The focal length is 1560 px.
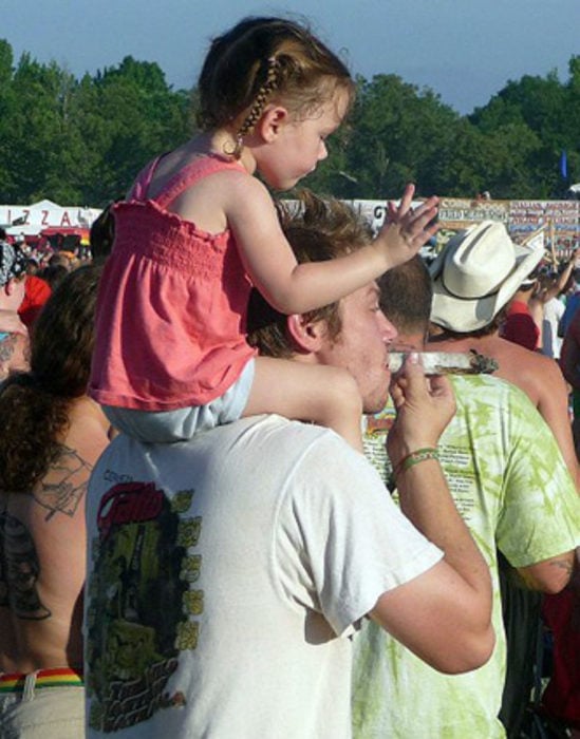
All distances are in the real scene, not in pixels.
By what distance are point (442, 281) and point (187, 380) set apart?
100.0 inches

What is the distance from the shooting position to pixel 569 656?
4.97 m

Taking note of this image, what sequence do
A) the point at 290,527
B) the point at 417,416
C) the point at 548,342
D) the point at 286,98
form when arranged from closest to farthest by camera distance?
the point at 290,527 < the point at 417,416 < the point at 286,98 < the point at 548,342

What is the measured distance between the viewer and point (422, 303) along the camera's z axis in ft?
12.9

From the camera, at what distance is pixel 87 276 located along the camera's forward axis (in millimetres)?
3871

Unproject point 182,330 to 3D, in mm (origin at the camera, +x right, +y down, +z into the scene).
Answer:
(-212, -76, 3080)

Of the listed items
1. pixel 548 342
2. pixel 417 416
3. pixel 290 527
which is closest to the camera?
pixel 290 527

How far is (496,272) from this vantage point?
17.6 feet

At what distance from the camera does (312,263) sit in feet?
10.7

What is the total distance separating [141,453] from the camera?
2.73m

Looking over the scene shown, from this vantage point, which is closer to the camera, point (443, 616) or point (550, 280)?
point (443, 616)

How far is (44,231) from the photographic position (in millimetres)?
39875

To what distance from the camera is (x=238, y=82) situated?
3.37 m

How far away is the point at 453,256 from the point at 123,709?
319cm

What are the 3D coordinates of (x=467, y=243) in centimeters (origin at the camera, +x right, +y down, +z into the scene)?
(63, -45, 557)

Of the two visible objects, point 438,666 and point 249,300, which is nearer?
point 438,666

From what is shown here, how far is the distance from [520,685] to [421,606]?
234 centimetres

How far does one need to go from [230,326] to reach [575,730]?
2381mm

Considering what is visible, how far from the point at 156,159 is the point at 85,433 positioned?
74 cm

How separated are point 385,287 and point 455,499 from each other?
71 cm

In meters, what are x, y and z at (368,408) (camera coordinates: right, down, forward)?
(0.16, 0.08, 3.17)

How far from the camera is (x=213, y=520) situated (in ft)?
8.00
